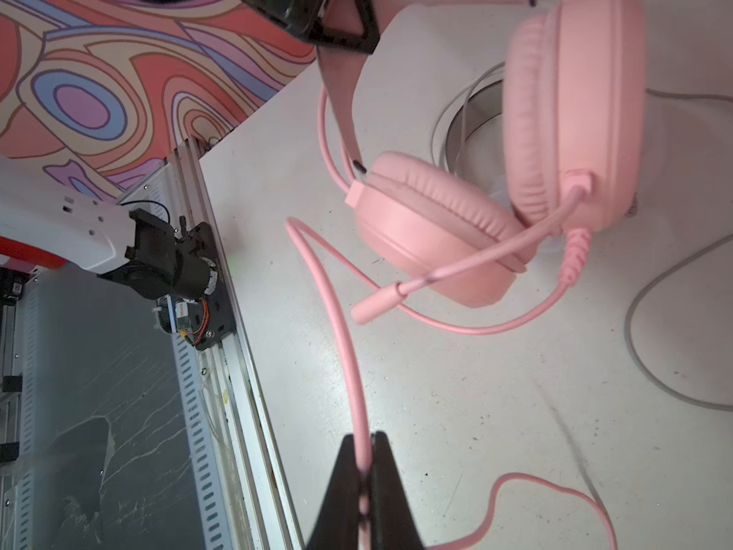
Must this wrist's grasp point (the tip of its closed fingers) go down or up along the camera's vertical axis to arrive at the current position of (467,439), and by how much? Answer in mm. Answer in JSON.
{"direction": "down", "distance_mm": 107}

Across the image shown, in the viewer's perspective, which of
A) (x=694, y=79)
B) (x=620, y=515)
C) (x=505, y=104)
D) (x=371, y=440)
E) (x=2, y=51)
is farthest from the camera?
(x=2, y=51)

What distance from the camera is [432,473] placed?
318 mm

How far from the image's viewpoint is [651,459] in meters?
0.263

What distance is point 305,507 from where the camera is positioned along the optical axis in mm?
355

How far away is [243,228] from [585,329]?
479 mm

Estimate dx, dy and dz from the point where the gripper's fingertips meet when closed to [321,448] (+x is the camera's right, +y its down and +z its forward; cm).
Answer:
(-5.2, 14.1, 27.1)

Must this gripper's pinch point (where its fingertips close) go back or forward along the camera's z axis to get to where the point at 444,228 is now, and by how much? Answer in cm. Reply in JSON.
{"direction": "forward", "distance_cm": 4.4}

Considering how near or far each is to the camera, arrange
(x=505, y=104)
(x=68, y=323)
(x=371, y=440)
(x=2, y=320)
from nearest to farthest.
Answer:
(x=371, y=440)
(x=505, y=104)
(x=68, y=323)
(x=2, y=320)

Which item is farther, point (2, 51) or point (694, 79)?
point (2, 51)

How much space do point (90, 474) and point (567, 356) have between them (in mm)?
688

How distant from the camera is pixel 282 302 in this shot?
1.444 feet

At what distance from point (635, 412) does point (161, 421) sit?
1.899 ft

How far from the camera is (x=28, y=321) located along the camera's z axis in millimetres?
653

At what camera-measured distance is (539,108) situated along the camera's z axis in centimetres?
12.3

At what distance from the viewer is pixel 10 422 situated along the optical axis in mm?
585

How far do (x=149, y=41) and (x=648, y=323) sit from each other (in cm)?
75.2

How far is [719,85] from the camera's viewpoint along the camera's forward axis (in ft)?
1.038

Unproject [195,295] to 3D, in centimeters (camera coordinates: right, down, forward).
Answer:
(-25.7, 2.8, 46.4)

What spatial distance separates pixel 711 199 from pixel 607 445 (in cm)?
24.0

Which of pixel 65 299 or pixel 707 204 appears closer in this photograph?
pixel 707 204

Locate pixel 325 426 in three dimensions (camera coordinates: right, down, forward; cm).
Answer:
(-5.0, 17.0, 37.1)

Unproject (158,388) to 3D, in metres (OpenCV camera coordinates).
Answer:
(-0.321, 0.164, 0.476)

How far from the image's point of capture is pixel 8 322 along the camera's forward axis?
68.0 cm

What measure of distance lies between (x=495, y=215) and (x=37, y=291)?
944mm

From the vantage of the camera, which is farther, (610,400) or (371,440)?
(610,400)

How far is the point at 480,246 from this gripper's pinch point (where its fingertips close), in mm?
92
